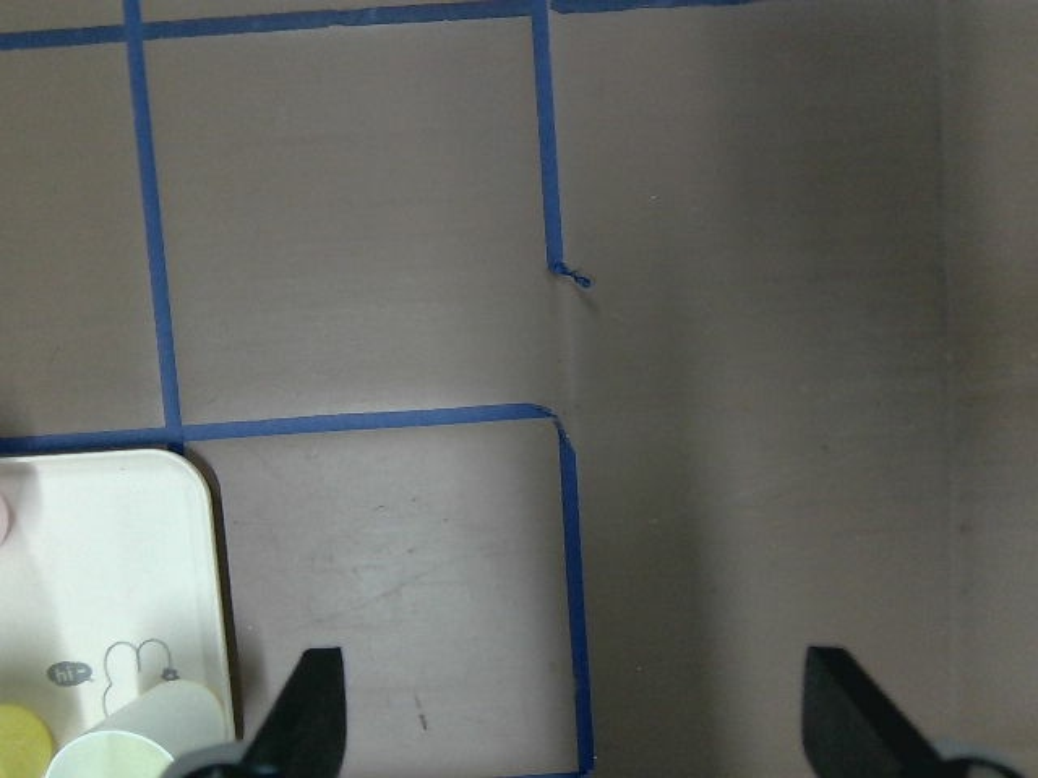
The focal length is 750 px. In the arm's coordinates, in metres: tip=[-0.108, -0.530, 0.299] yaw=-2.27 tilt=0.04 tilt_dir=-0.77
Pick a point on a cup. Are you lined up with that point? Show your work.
Cup: pixel (174, 720)
Spot straight below the gripper: (542, 450)
Offset right in the picture ≈ -0.211 m
Offset up in the picture ≈ -0.145 m
Picture right, in the arm's axes = (cos(yaw), sin(yaw)) = (cos(-2.27), sin(-2.27)) = (-0.644, -0.765)
Picture up, in the arm's axes = (-sin(yaw), cos(yaw)) = (0.765, -0.644)
Move = offset right × picture right + offset up × picture up = -0.211 × (-0.644, -0.765) + (-0.145) × (0.765, -0.644) = (0.025, 0.255) m
Target = tip + move = (-0.108, -0.530) + (0.025, 0.255) = (-0.083, -0.275) m
Distance to move = √(0.025² + 0.255²) = 0.256 m
Lined up (within 0.02 m)? 0.256 ≥ 0.02, so no
